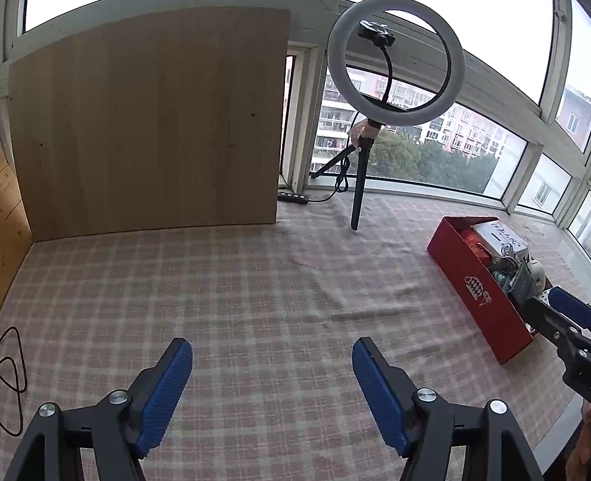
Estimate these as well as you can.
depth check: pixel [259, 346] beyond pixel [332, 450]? yes
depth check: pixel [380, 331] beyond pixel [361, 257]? no
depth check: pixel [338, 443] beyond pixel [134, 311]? no
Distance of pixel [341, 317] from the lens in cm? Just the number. 38.3
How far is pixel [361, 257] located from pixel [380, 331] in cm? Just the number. 15.5
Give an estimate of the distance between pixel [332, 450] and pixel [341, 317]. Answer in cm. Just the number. 19.1
